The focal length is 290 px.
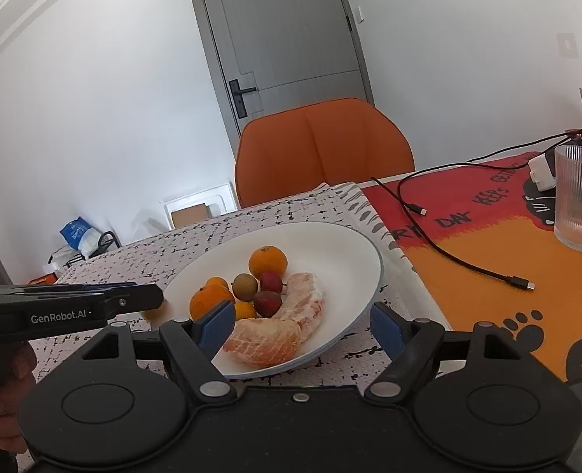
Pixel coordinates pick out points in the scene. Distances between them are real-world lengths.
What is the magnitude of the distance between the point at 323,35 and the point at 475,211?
1550 mm

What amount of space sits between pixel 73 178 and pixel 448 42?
7.390 ft

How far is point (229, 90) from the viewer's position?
4.871 ft

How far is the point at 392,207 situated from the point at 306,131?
0.46 metres

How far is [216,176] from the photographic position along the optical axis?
1.70m

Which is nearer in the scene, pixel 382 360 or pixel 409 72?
pixel 382 360

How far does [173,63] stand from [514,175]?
1.73 m

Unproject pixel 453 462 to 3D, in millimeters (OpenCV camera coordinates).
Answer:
(27, 39, 32)

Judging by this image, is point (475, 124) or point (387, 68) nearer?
point (475, 124)

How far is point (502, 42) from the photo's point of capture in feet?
1.51

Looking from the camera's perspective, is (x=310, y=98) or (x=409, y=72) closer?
(x=409, y=72)

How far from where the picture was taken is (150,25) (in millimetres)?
1257

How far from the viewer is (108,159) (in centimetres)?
158.4

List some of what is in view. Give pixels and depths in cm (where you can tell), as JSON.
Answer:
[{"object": "ribbed glass", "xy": [579, 197]}, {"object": "oranges", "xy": [268, 261], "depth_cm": 28.0}, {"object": "orange chair", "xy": [324, 147], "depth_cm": 77.3}, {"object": "peeled pomelo segment", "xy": [264, 343], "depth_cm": 18.5}, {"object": "small red fruits", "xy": [268, 304], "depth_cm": 23.6}, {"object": "black cable", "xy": [473, 266]}]

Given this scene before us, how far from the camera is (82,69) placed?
4.251ft

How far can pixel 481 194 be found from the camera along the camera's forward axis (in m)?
0.36

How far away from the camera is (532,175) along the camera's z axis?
1.044ft

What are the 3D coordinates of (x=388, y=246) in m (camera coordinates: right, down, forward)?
(0.099, 0.010, 0.282)
